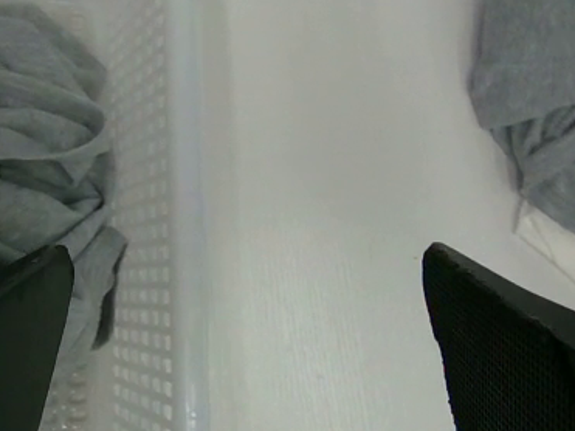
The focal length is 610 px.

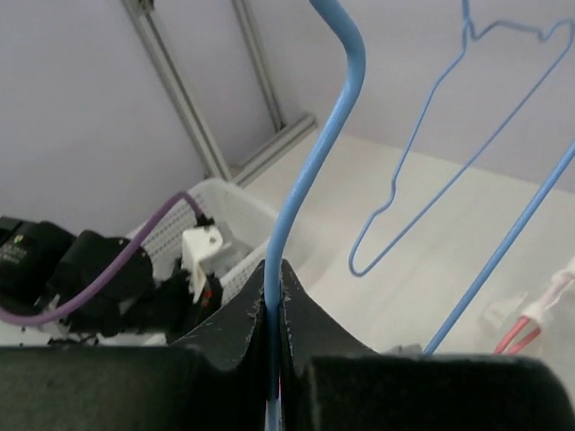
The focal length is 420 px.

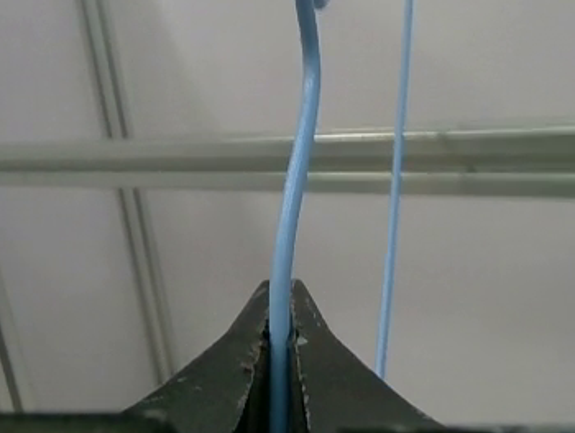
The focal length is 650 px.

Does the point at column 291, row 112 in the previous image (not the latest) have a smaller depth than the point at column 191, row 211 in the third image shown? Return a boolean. false
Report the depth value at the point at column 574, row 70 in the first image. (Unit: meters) 0.429 m
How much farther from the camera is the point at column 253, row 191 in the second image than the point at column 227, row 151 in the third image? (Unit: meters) 0.611 m
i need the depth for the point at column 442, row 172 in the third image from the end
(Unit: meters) 0.446 m
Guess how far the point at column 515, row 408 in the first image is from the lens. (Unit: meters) 0.102 m
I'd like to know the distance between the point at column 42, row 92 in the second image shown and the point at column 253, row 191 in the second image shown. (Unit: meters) 0.469 m
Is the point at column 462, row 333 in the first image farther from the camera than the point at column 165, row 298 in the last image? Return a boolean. false
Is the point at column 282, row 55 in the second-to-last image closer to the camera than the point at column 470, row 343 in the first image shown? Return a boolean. false
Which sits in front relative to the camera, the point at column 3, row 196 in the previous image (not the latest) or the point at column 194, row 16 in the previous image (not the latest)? the point at column 3, row 196 in the previous image (not the latest)
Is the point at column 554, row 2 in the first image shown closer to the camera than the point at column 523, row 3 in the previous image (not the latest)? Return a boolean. true
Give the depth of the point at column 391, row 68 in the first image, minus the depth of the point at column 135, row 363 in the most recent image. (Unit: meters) -0.516 m
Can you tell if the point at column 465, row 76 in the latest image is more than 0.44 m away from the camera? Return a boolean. true
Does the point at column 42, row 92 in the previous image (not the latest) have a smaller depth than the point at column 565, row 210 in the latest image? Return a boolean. false
